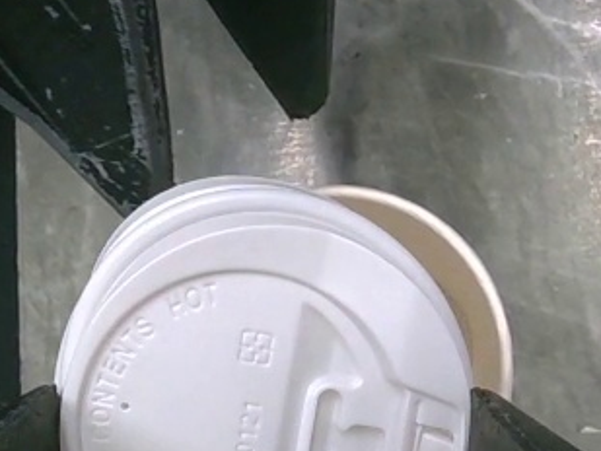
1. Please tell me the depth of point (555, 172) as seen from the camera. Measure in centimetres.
28.4
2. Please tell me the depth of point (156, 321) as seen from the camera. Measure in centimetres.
13.7
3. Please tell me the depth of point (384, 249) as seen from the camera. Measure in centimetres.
14.4
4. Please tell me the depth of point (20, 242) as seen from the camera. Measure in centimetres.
34.2
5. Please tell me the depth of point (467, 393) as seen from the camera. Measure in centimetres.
14.1
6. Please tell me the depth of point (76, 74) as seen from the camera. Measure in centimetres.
14.7
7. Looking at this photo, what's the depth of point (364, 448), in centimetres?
13.9
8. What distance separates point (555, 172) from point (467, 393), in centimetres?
16.4
